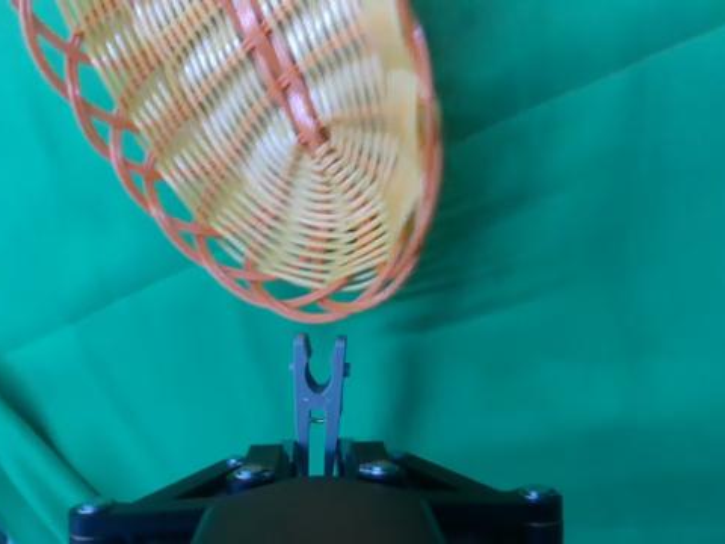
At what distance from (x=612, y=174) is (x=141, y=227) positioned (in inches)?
8.78

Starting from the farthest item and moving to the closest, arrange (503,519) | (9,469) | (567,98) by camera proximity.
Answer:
1. (9,469)
2. (567,98)
3. (503,519)

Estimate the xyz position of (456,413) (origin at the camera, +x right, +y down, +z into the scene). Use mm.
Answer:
(42, 63, 309)

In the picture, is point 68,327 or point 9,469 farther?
point 9,469

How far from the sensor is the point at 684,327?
0.249 m

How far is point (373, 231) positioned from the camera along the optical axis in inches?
10.14

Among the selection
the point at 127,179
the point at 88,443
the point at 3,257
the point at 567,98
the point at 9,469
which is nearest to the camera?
the point at 567,98

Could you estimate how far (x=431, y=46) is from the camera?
239 mm

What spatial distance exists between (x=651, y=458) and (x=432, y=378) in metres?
0.091

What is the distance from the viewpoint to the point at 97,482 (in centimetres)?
47.2

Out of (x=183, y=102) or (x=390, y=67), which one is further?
(x=183, y=102)

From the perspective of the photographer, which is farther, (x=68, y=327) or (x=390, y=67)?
(x=68, y=327)

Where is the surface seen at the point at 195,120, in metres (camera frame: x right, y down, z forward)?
(-0.070, -0.064, 0.283)

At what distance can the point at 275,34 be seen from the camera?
0.250 meters

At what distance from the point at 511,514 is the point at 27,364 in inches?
15.91

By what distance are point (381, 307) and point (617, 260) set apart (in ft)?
0.324

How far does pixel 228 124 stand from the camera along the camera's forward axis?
278 mm

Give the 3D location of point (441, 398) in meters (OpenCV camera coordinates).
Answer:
(0.035, 0.057, 0.309)

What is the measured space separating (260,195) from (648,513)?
0.208m

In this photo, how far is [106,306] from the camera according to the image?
0.380 m

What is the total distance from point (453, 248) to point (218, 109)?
4.38 inches

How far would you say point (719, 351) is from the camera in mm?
248

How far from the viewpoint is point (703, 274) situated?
0.238 m
